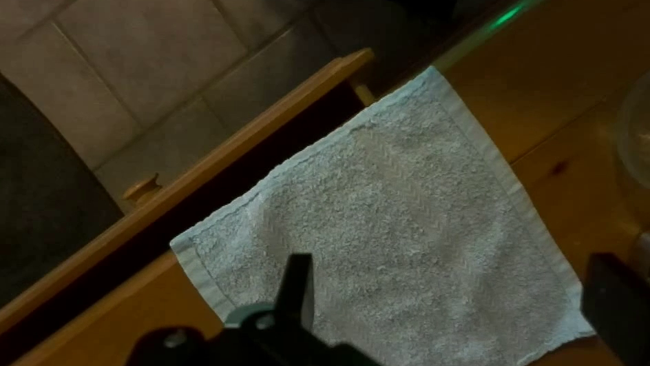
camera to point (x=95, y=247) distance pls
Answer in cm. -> 50.7 cm
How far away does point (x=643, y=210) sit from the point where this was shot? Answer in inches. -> 14.5 in
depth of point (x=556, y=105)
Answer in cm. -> 34.9 cm
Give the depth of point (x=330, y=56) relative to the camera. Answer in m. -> 1.238 m
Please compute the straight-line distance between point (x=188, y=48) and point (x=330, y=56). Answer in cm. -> 34.1 cm
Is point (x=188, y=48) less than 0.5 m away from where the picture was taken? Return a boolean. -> False
